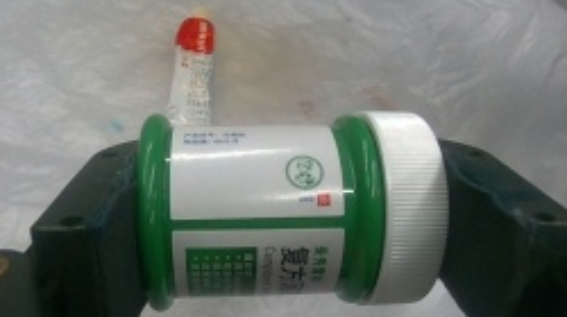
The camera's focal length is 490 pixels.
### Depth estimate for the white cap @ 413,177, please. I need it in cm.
Approximately 8.2 cm.

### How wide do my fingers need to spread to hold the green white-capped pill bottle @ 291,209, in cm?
Approximately 3.0 cm.

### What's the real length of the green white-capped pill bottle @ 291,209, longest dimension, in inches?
Approximately 2.0 in.

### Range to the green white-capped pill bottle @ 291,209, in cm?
Approximately 8.0 cm.

